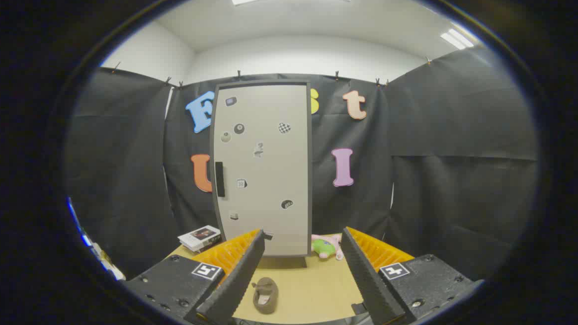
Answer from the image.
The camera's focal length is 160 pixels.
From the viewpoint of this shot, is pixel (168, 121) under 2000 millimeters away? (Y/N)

Y

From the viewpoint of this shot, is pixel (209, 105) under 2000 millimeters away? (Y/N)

Y

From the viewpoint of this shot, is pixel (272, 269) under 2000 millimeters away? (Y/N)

Y

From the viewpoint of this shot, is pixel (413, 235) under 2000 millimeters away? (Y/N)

Y

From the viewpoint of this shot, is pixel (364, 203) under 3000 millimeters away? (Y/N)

Y

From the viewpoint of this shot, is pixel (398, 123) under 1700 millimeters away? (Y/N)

Y

